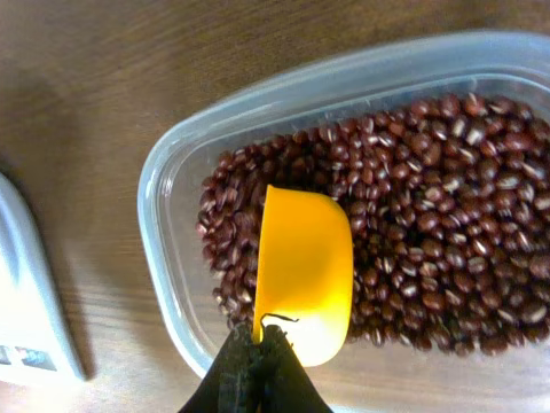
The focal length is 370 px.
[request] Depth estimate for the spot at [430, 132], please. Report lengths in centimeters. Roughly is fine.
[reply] Maybe 13 cm.
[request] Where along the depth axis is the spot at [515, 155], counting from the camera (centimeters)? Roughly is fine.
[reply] The spot at [515, 155] sits about 12 cm away.
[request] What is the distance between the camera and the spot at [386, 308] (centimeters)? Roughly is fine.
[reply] The camera is 15 cm from the spot at [386, 308].
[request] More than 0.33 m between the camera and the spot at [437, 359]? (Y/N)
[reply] N.
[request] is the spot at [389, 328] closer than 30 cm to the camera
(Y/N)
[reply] Y.
